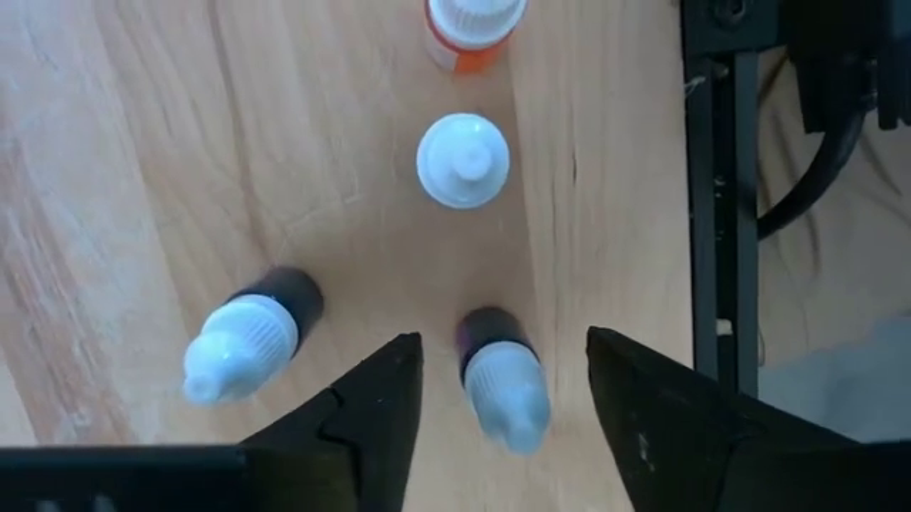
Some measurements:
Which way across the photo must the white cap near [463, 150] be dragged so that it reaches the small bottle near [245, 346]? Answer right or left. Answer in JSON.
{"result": "left"}
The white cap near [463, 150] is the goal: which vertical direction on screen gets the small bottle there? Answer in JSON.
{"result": "up"}
